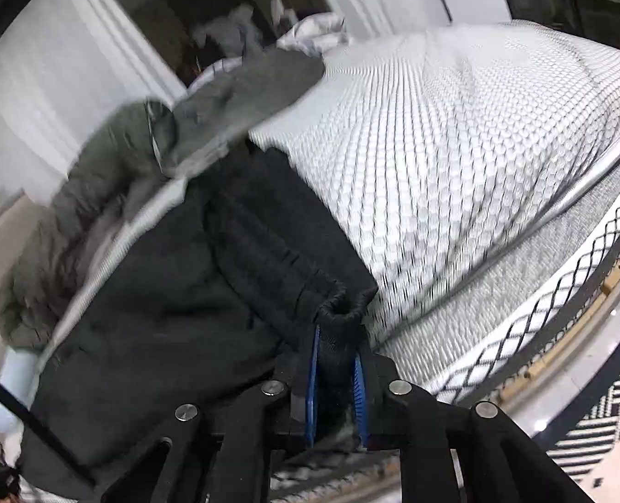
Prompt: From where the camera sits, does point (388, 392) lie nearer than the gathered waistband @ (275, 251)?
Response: yes

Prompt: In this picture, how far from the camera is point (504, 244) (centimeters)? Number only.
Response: 13.9

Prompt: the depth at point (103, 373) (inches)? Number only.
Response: 7.5

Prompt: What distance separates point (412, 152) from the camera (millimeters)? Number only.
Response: 202

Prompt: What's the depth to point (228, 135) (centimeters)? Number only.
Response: 65.7

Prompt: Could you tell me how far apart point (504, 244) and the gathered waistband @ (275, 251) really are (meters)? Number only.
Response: 0.145

